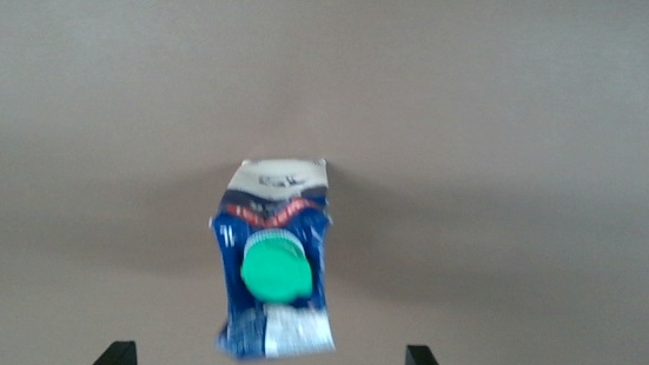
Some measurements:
1. State the lateral offset of the green cap with respect to the gripper tips. Tell me briefly.
Roughly 4 mm left.
2. How far should the end effector advance along its axis to be level with the green cap? Tell me briefly.
Looks like 61 mm.
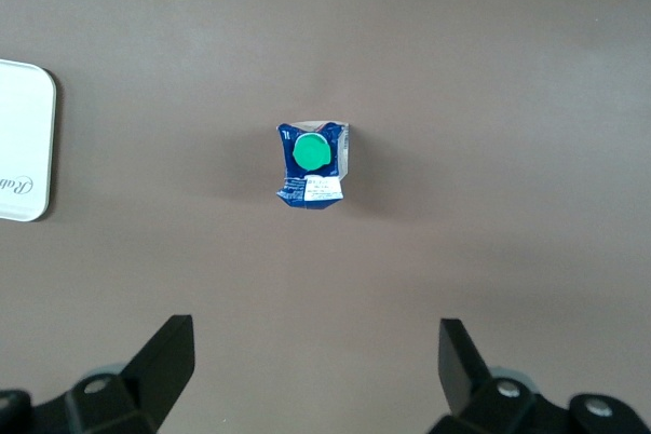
3. State the lateral offset of the green cap with respect to the gripper tips. Tell me briefly.
Roughly 21 mm left.
4. How far should the end effector advance along its axis to be level with the green cap? Tell me briefly.
Looks like 226 mm.
